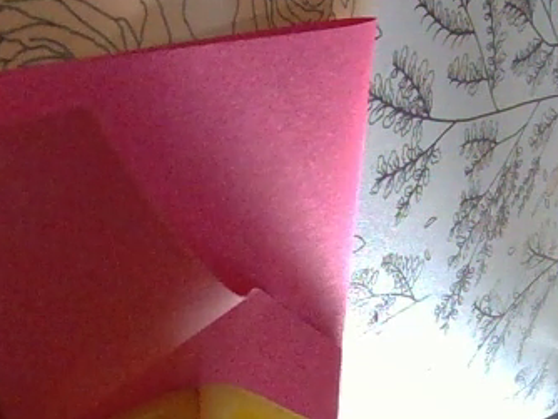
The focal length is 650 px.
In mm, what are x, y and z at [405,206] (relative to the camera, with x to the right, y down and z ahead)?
(24, -1, 130)

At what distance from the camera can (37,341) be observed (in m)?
0.07

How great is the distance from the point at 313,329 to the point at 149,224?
46 millimetres

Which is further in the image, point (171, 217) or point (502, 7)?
point (502, 7)

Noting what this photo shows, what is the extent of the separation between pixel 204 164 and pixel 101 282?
0.062 ft

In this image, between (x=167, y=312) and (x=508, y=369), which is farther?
(x=508, y=369)

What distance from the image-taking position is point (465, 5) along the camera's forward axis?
0.415 feet

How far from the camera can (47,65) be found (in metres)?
0.06

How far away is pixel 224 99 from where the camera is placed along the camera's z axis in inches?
3.05

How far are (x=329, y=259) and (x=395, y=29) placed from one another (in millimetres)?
39

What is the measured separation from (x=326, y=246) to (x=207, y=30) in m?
0.04

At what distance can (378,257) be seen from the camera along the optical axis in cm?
12.7

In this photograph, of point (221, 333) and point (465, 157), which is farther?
point (465, 157)

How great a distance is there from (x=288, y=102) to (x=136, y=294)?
0.105 feet

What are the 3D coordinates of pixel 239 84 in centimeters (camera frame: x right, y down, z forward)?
(-0.5, -1.5, 7.9)

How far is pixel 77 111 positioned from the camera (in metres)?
0.06

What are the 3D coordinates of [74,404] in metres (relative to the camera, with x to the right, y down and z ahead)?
(-0.024, 0.023, 0.074)

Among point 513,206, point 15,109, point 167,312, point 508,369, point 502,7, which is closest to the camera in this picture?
point 15,109

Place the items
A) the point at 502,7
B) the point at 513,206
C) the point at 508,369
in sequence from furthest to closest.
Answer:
the point at 508,369 > the point at 513,206 > the point at 502,7

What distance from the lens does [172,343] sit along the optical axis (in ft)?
0.28

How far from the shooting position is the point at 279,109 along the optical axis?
0.282 ft

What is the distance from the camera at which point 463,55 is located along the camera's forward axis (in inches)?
5.20

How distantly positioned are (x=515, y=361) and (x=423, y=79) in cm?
13.7
